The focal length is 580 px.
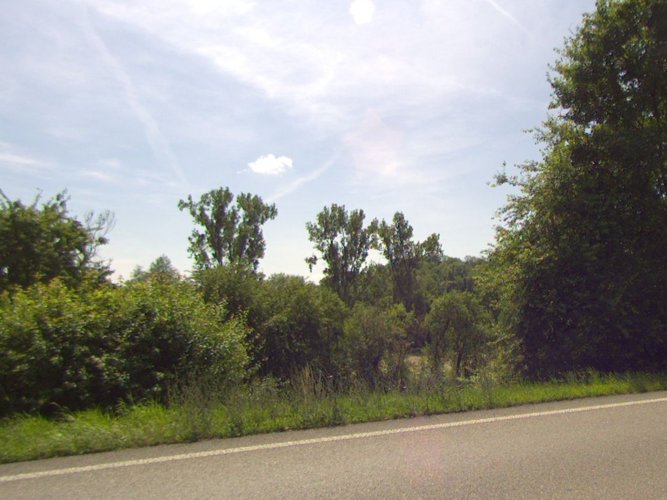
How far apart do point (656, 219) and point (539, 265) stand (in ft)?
11.6

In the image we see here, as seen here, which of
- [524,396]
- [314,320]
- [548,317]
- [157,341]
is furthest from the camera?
[314,320]

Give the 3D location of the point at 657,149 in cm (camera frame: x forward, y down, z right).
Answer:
(1175, -213, 701)

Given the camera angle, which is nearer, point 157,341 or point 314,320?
point 157,341

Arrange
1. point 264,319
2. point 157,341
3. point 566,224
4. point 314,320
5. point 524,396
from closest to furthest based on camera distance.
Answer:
1. point 524,396
2. point 157,341
3. point 566,224
4. point 264,319
5. point 314,320

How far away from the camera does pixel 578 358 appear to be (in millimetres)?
11858

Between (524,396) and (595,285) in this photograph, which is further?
(595,285)

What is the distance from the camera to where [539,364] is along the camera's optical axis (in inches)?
423

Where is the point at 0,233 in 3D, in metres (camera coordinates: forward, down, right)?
(24.32, -0.52, -12.58)

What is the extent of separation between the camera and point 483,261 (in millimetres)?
12503

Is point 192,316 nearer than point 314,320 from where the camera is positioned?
Yes

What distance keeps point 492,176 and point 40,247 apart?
19185 mm

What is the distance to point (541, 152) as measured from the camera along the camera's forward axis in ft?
41.3

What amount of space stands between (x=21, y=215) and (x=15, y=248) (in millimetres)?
1310

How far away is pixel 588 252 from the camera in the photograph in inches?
426

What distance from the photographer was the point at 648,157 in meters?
11.8

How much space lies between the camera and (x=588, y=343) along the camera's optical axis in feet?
42.5

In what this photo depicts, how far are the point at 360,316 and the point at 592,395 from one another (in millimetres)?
25439

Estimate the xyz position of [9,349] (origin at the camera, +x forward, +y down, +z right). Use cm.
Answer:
(724, 112, -369)

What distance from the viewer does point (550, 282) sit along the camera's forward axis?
35.5ft

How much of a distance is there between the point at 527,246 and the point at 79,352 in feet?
25.1

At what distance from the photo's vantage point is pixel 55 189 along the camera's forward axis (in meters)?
27.1

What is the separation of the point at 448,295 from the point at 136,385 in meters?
27.4
